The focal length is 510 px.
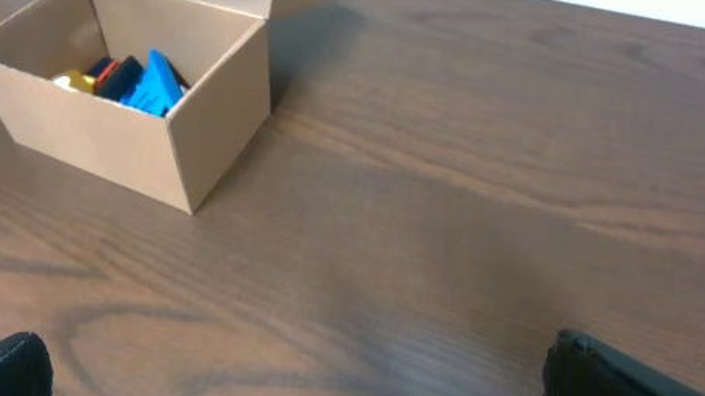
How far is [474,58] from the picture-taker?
54.1cm

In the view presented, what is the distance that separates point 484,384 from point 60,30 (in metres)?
0.440

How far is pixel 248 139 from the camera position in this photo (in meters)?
0.439

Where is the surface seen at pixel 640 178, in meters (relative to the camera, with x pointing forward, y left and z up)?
(0.445, -0.236, 0.016)

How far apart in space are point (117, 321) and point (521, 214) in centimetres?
30.8

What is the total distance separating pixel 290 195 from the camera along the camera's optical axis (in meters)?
0.405

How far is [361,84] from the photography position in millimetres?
502

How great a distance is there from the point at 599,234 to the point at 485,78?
0.639ft

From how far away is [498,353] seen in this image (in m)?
0.337

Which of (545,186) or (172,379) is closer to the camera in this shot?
(172,379)

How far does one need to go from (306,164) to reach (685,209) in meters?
0.300

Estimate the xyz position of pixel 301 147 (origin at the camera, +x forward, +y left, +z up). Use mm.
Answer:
(442, 45, 44)

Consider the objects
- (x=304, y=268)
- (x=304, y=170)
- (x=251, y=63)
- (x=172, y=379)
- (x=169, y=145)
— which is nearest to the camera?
(x=172, y=379)

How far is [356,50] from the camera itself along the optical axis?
1.767 ft

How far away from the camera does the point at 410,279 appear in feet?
1.199

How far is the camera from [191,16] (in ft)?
1.364

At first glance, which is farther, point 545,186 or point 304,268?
point 545,186

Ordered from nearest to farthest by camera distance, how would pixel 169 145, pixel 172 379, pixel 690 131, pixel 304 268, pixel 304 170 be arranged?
pixel 172 379
pixel 169 145
pixel 304 268
pixel 304 170
pixel 690 131

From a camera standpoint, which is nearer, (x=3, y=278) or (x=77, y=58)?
(x=3, y=278)

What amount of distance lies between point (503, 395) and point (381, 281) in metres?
0.102

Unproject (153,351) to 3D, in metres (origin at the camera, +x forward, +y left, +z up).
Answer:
(0.315, 0.128, -0.099)

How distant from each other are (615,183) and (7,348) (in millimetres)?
453

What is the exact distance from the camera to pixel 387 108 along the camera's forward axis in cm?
48.1
